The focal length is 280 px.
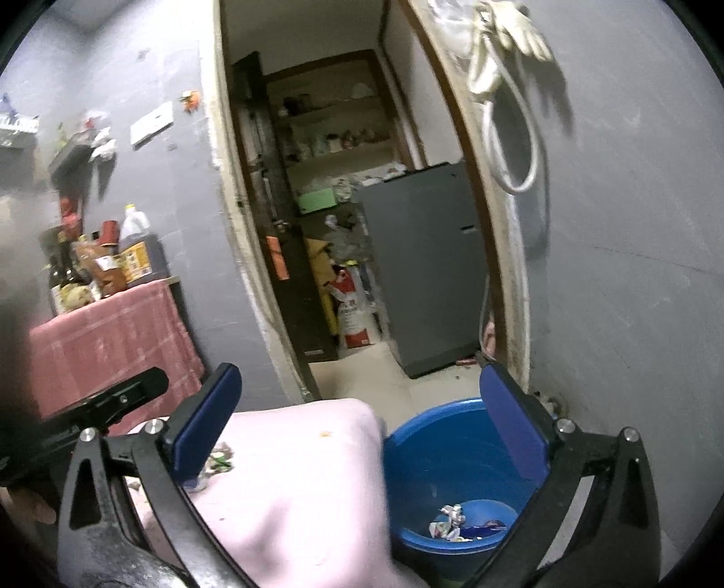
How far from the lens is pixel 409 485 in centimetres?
38.7

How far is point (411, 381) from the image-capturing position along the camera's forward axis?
1.201 meters

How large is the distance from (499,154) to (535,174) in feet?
0.392

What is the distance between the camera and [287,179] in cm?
146.3

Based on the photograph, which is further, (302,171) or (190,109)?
(302,171)

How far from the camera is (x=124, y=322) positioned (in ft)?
1.420

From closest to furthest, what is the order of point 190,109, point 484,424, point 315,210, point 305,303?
point 484,424
point 190,109
point 305,303
point 315,210

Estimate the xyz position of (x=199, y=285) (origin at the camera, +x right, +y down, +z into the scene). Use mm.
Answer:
(-446, -6, 697)

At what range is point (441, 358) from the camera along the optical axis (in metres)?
1.179

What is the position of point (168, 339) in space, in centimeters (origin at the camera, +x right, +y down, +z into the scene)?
(-47.4, 13.2, 57.5)

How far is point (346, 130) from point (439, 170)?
111.7cm

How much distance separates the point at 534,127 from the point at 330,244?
1352 millimetres

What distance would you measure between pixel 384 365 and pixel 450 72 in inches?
52.24

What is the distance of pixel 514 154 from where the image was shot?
24.23 inches

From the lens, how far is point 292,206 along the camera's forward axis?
58.76 inches

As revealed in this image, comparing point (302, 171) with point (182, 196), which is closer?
point (182, 196)

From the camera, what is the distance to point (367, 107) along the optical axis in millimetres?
1751
